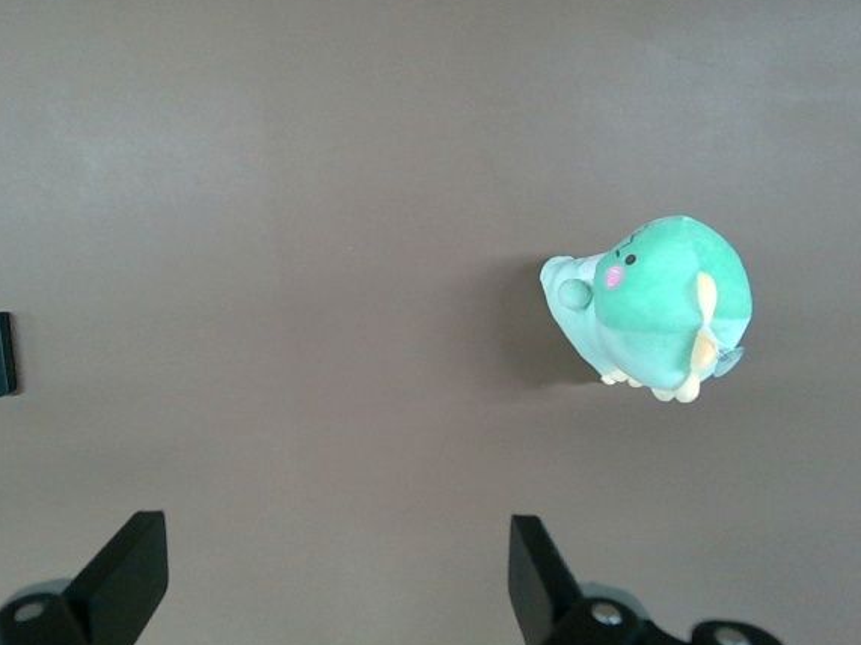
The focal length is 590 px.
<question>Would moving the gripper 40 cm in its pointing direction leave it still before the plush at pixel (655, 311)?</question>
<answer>no</answer>
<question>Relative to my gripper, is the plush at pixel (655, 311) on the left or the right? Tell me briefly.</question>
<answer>From the hand's current position, the plush at pixel (655, 311) is to the right.</answer>
